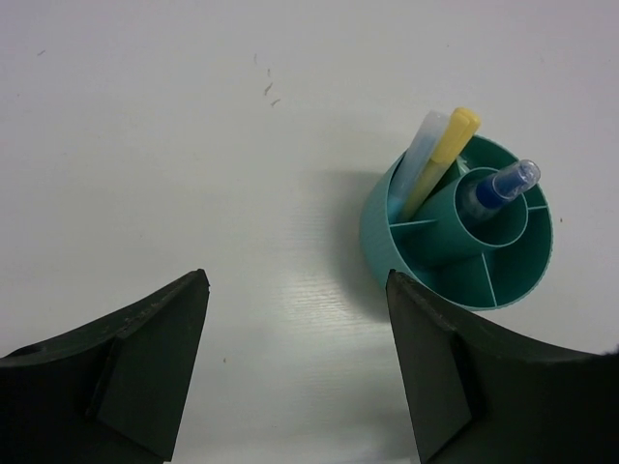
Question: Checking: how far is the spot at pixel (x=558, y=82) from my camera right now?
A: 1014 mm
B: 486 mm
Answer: B: 486 mm

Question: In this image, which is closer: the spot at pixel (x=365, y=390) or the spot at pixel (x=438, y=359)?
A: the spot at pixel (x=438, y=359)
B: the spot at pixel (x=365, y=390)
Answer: A: the spot at pixel (x=438, y=359)

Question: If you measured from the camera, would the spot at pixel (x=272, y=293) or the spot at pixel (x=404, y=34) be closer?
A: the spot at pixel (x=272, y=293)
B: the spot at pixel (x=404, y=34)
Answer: A: the spot at pixel (x=272, y=293)

